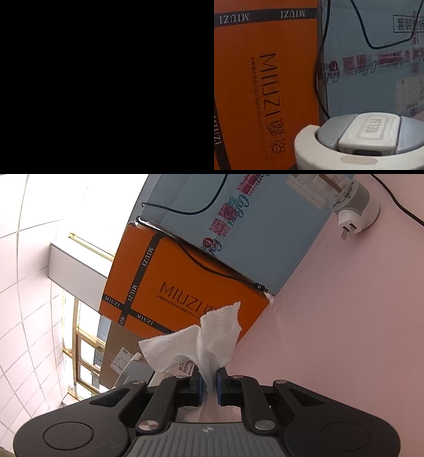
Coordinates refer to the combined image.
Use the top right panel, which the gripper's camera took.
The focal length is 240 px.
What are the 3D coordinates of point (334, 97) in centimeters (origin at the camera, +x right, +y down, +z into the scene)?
(2.3, 2.0, 37.4)

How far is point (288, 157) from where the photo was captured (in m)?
0.34

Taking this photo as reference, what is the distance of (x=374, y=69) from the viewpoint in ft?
1.38

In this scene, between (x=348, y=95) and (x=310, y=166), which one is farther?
(x=348, y=95)

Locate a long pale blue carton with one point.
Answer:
[385,52]

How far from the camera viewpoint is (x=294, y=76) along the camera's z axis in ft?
1.06

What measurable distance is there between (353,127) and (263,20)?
201 mm

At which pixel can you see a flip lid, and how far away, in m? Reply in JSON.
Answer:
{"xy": [369, 136], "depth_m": 0.112}

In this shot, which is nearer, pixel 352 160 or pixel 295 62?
pixel 352 160

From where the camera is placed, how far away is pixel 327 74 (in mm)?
359

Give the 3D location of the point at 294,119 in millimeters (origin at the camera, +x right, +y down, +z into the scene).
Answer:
(-34, 48, 335)

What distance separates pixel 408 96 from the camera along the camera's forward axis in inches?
19.78

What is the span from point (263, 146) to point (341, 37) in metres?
0.19

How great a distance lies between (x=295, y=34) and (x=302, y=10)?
0.03m

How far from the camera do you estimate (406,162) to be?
0.09 metres

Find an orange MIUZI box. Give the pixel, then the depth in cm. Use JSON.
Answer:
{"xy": [239, 71], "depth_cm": 27.2}

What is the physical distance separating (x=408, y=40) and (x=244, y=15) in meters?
0.34

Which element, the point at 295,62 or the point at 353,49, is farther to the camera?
the point at 353,49

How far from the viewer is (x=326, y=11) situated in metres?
0.33

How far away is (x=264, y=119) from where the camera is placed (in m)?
0.30
